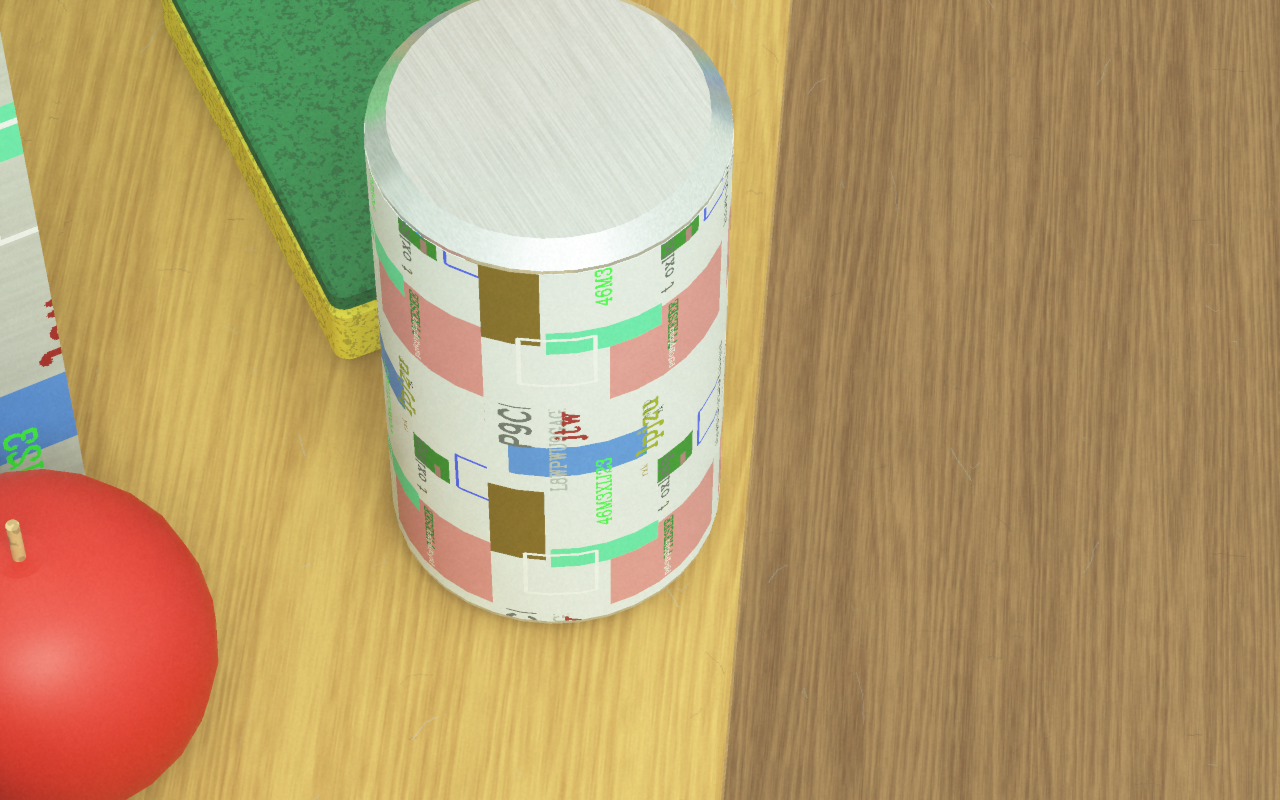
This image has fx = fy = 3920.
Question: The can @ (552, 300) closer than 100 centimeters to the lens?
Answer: yes

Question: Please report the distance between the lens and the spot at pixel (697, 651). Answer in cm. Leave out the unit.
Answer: 77.5

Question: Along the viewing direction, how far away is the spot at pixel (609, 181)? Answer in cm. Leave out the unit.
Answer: 68.8

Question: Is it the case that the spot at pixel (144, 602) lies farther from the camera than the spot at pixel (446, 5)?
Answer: no

